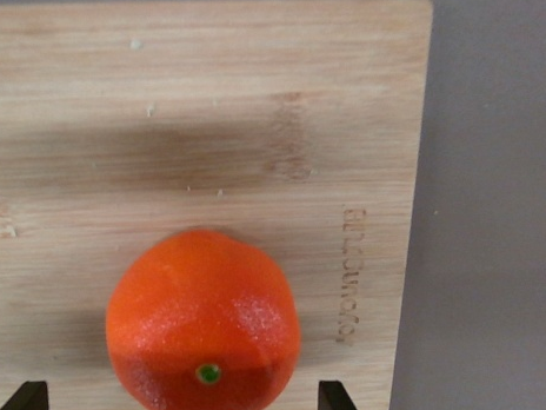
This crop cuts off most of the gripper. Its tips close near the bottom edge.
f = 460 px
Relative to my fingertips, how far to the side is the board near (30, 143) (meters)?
left by 0.063m
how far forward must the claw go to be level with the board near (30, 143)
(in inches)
1.0in
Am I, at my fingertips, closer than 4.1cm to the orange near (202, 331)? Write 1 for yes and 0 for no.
1
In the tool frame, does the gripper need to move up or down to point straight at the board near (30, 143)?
up
